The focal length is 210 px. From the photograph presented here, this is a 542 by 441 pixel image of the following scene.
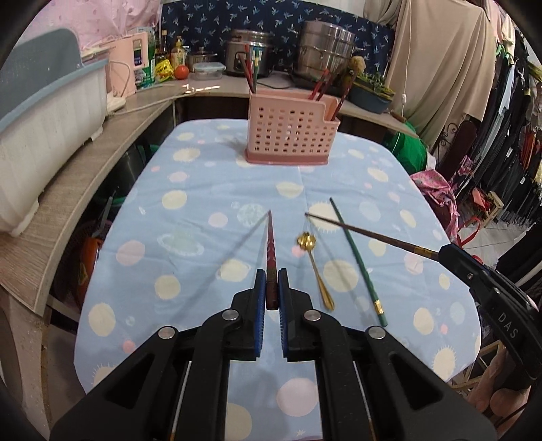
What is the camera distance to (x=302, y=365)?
0.189 meters

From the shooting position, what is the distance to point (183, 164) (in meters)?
0.389

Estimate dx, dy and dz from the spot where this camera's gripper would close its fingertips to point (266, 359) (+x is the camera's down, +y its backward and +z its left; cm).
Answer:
(11.8, -6.0, 0.6)

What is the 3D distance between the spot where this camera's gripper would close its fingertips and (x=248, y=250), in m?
0.154

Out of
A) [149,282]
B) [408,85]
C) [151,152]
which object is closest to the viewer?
[149,282]

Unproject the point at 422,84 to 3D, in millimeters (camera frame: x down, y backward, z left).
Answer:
(-887, -874, -990)

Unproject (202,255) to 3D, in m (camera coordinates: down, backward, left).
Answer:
(0.047, -0.266, 0.092)

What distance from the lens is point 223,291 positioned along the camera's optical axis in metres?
0.238

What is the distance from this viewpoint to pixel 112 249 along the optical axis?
242mm

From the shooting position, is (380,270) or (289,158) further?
(289,158)

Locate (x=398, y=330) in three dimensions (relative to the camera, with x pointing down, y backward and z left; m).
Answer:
(0.154, -0.220, -0.175)

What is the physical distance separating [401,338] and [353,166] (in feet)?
1.272

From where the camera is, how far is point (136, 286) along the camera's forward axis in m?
0.217

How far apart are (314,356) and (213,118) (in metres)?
0.949

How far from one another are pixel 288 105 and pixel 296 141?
0.264 ft

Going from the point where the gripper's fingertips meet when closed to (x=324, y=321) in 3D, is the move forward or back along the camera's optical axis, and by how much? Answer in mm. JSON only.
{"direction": "back", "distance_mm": 63}

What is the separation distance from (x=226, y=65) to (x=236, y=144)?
0.692 meters

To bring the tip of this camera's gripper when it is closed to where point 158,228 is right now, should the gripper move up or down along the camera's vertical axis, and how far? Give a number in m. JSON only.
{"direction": "up", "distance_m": 0.022}

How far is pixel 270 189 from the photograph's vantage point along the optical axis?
0.366 m

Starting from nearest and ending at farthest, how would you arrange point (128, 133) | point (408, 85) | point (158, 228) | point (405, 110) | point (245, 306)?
point (245, 306)
point (158, 228)
point (128, 133)
point (408, 85)
point (405, 110)

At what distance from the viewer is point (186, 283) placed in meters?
0.236

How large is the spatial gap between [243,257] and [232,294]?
54 millimetres

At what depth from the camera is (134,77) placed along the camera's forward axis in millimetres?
494

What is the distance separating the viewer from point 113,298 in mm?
198

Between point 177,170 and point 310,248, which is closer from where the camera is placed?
point 310,248

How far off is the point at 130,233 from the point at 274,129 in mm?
308

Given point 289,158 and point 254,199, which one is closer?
point 254,199
